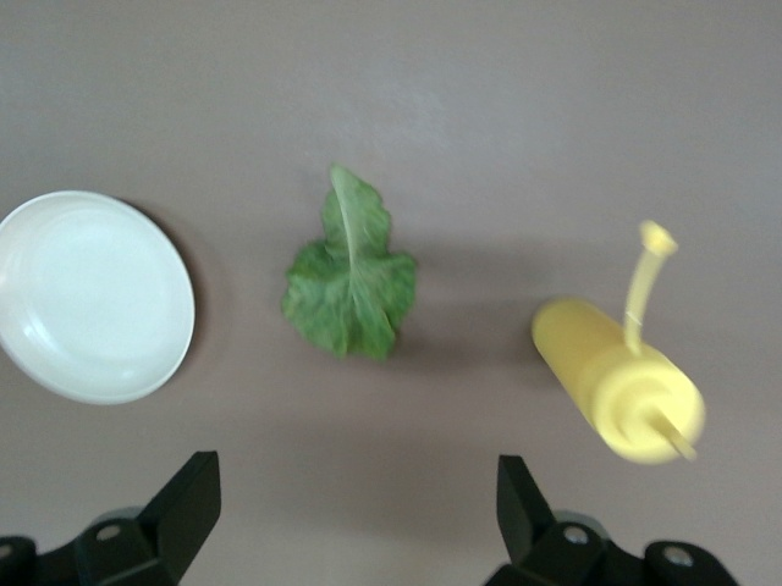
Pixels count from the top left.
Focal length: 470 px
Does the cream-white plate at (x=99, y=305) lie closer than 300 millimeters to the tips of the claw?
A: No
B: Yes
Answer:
A
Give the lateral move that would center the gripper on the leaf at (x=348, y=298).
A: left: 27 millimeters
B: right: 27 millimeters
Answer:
A
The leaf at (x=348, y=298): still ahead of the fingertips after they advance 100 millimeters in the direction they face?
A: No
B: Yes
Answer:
B
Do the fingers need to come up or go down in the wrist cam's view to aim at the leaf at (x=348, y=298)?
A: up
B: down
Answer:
A
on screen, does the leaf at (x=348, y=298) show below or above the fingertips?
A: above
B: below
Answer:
A
